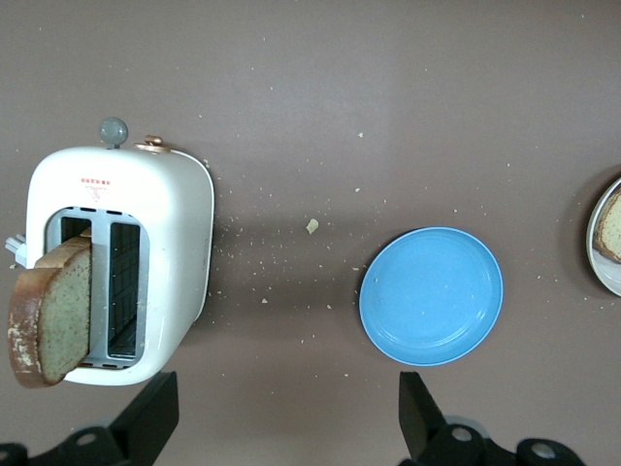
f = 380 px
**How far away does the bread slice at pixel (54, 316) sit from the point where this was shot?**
28.4 cm

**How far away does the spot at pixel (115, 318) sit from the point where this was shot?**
37.2 cm

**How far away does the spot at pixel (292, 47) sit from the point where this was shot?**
45.6 cm

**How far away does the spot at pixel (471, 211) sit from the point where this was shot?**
51.3 cm

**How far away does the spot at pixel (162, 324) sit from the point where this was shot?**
34.6 cm

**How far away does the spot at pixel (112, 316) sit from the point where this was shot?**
35.9 cm

